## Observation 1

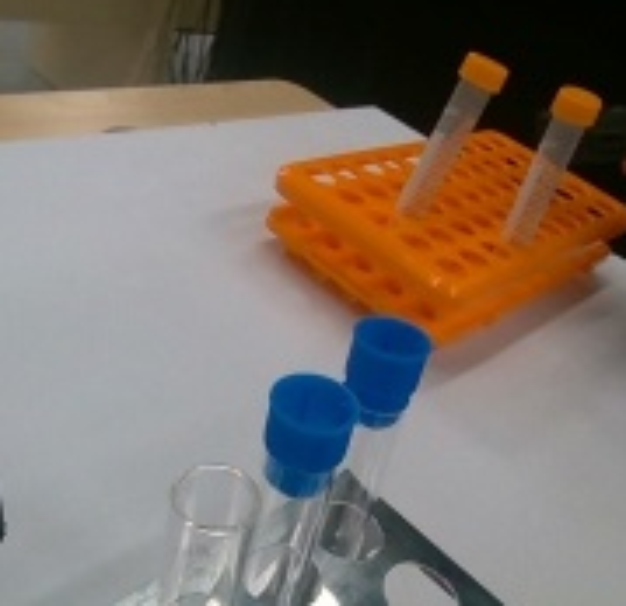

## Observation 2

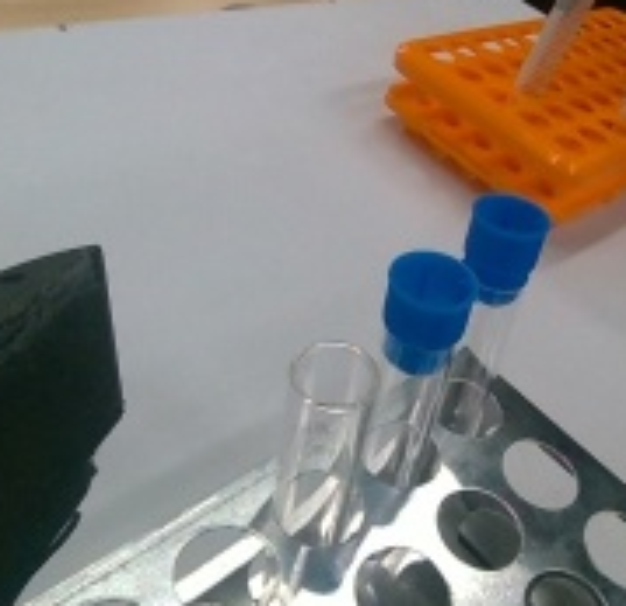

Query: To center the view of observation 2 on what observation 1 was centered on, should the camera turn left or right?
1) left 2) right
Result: 2)
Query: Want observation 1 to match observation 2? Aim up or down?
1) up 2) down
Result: 2)
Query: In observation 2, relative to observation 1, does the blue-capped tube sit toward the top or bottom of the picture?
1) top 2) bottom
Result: 1)
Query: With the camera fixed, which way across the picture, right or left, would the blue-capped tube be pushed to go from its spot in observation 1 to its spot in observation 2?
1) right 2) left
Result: 1)
